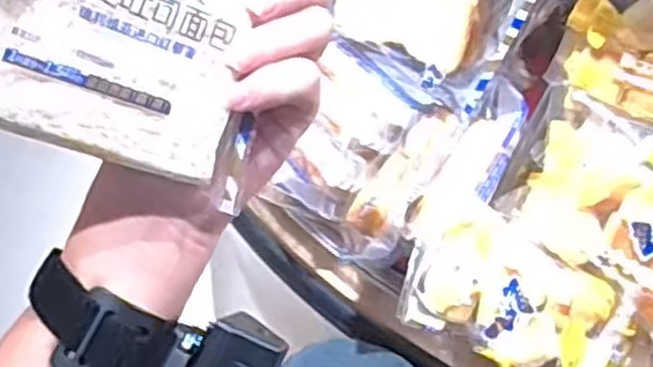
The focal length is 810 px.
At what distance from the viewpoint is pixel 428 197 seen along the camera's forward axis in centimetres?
52.2

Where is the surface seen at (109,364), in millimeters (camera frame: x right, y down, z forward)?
(-85, 70, 319)

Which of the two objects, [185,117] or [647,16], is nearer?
[185,117]

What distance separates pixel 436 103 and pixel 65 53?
31.2cm

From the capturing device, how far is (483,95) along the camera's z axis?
542 mm

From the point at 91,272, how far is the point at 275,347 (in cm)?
8.2

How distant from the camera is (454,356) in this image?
0.583 m

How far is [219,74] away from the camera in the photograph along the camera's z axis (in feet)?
1.007

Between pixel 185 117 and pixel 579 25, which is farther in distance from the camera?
pixel 579 25

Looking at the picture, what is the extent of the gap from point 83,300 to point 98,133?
7.2 centimetres

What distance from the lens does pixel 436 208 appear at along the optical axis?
51.3 cm

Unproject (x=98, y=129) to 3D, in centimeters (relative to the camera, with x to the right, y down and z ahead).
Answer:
(-8.3, -2.0, 29.4)

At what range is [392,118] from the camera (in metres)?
0.573

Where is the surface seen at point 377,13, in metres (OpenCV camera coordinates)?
(0.035, -0.117, 0.547)

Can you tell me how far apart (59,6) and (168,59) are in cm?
4.2

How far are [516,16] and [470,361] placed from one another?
0.246 metres

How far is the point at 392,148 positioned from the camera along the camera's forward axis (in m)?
0.550

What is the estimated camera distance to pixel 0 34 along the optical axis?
0.278 m

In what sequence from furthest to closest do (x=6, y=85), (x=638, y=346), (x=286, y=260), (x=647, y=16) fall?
(x=286, y=260) → (x=638, y=346) → (x=647, y=16) → (x=6, y=85)

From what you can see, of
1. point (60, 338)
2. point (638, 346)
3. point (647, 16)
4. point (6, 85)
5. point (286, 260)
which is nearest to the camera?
point (6, 85)

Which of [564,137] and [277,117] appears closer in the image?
[277,117]

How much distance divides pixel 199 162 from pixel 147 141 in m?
0.021

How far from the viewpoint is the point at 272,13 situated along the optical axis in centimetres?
30.4
